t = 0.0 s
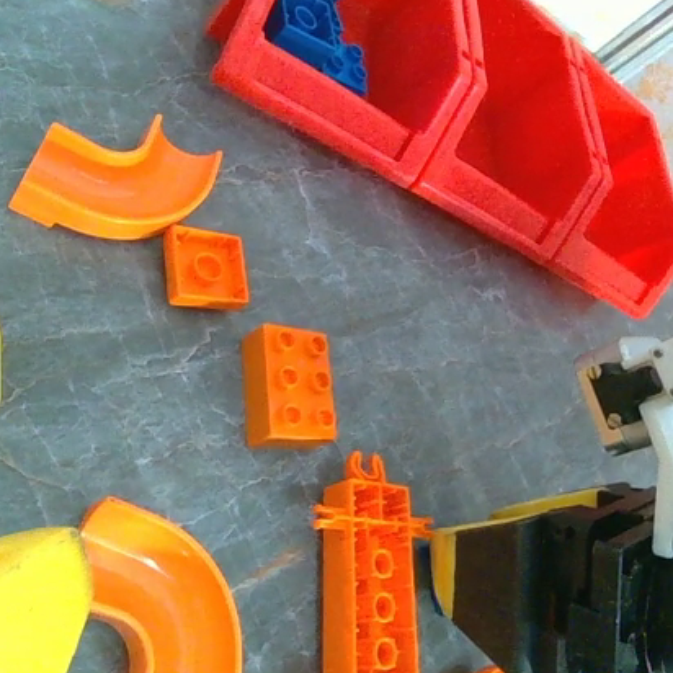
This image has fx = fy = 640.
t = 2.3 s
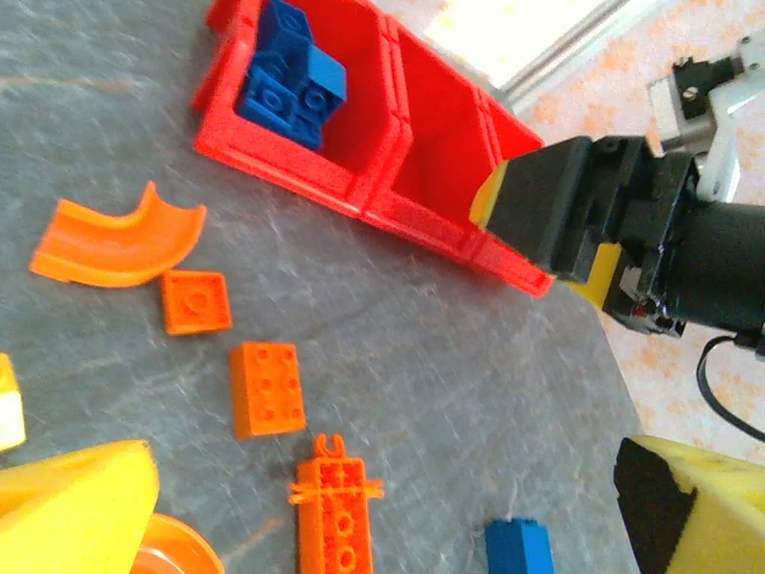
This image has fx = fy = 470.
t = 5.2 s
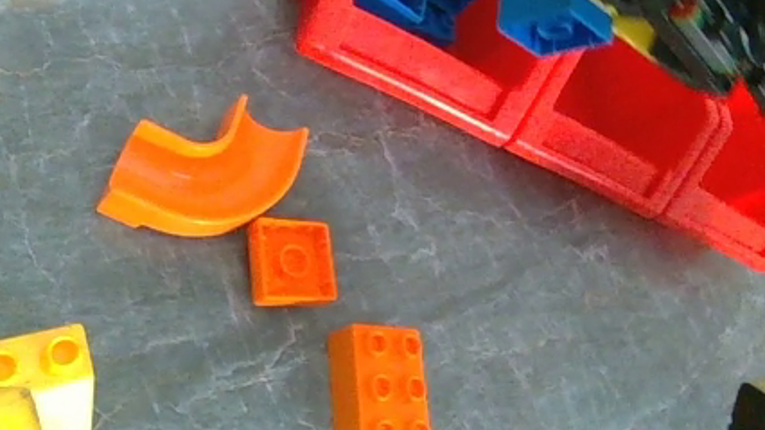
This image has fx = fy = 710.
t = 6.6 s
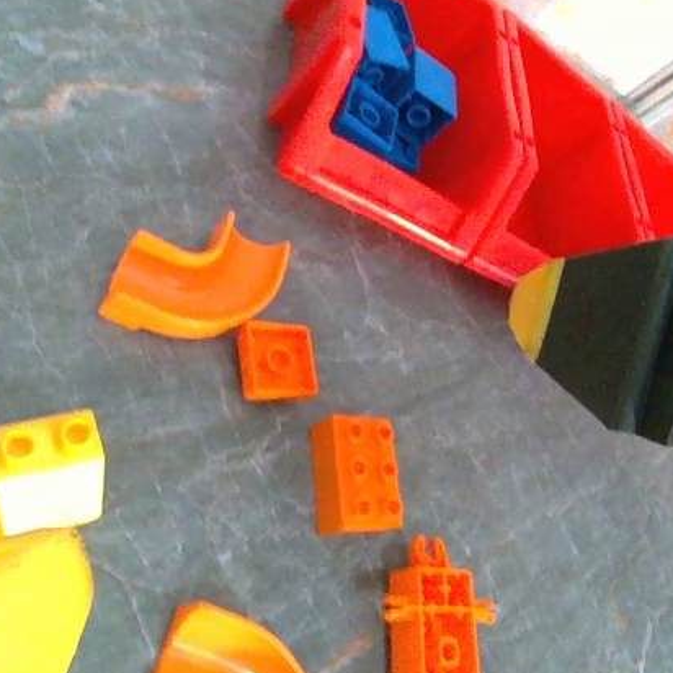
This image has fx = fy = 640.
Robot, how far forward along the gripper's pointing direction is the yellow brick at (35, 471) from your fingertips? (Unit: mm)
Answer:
About 75 millimetres along the axis.
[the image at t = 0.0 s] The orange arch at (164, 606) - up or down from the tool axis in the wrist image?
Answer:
Down, in the camera frame.
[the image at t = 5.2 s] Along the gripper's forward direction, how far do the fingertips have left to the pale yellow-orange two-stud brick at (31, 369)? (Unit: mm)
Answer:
Estimated 73 millimetres.
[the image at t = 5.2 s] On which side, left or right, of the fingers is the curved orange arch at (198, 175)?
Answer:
Left, judging by the image.
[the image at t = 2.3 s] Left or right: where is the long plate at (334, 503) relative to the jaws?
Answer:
Left for the long plate at (334, 503).
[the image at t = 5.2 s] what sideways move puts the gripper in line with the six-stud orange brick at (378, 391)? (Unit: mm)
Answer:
Close to 1 millimetre left.
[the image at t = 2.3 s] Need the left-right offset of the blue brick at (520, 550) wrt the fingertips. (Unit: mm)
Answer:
93 millimetres right.
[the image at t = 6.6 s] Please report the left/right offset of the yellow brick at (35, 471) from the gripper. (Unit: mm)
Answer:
Around 104 millimetres left.
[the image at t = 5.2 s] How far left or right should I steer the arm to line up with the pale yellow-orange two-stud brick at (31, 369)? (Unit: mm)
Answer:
93 millimetres left or so.
